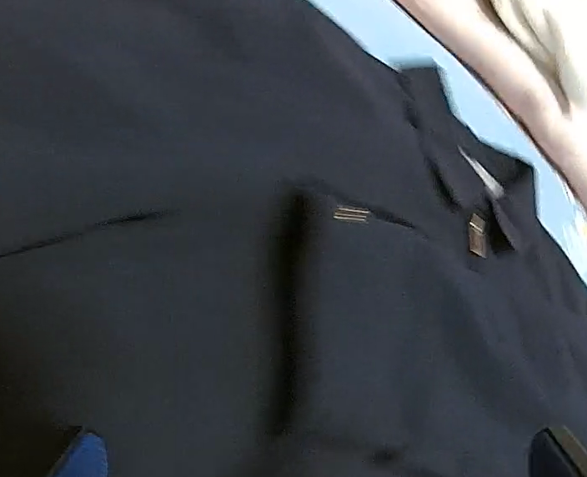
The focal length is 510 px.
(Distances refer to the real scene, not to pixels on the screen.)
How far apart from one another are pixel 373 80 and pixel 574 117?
385 mm

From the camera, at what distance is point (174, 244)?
0.651 feet

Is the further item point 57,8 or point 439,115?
point 439,115

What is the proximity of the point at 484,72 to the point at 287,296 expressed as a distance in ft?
1.415

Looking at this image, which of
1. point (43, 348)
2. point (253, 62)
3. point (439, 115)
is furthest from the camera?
point (439, 115)

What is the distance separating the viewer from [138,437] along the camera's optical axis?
15.6 centimetres

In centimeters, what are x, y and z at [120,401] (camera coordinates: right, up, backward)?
(-5.8, -5.3, -15.8)

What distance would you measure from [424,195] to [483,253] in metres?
0.066

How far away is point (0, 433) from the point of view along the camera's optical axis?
0.415ft

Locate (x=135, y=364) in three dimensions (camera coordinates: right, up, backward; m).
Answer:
(-0.055, -0.042, -0.167)

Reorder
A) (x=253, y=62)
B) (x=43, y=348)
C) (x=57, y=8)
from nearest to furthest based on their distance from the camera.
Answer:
1. (x=43, y=348)
2. (x=57, y=8)
3. (x=253, y=62)

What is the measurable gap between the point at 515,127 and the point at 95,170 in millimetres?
526

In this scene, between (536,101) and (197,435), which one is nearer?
(197,435)

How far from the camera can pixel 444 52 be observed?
1.680 feet

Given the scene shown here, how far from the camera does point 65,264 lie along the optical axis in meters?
0.165

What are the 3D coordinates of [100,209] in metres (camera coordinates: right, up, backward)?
(-0.071, 0.012, -0.180)

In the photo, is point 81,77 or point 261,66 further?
point 261,66

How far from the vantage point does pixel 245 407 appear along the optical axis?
0.615 ft

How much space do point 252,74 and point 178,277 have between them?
0.125 meters

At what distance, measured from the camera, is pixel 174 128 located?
21.6cm

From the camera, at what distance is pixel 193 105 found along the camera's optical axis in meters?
0.229

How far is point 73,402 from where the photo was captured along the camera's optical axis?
5.79 inches

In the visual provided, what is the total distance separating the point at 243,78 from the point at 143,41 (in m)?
0.057
